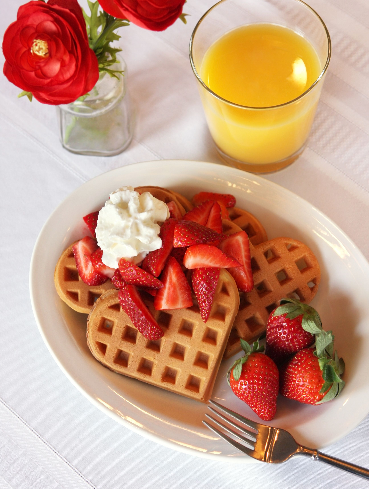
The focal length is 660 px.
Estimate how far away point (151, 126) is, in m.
0.423
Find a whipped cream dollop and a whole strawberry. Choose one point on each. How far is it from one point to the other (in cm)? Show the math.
Whipped cream dollop: pixel (129, 226), depth ≈ 34.3 cm
Whole strawberry: pixel (255, 380), depth ≈ 33.1 cm
Difference across the image ≈ 10.1 cm
Depth difference = 34.3 - 33.1 = 1.2 cm
Straight-line distance = √(difference across the image² + depth difference²) = √(10.1² + 1.2²) = 10.2 cm
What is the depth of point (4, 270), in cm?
40.9
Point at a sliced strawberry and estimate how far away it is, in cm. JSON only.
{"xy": [242, 257], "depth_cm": 35.5}
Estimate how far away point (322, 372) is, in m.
0.328
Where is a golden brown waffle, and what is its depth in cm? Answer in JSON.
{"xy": [172, 350], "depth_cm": 35.6}
